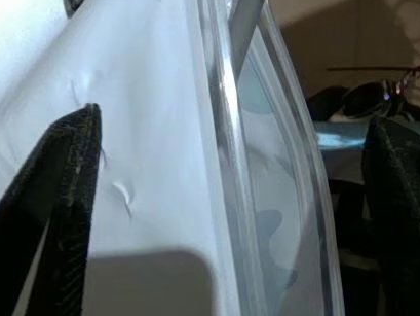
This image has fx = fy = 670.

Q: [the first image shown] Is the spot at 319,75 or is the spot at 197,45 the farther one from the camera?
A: the spot at 319,75
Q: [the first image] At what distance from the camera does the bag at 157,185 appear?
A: 136 millimeters
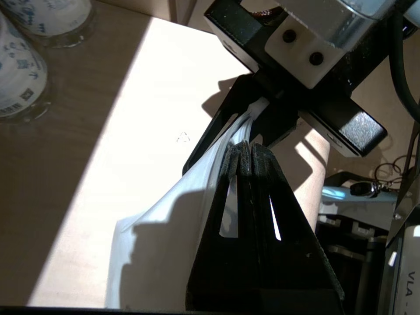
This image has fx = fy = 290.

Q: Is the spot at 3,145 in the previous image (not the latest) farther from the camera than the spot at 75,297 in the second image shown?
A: no
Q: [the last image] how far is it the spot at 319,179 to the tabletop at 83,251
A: 209 millimeters
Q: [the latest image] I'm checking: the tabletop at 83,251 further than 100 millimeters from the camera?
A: yes
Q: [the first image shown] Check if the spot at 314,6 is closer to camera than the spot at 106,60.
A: no
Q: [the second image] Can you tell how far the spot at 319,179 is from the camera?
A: 256 millimeters
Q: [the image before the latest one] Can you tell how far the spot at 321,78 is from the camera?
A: 1132 millimeters
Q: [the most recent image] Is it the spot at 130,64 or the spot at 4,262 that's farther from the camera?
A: the spot at 130,64
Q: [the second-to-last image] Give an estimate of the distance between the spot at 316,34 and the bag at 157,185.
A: 1053 millimeters
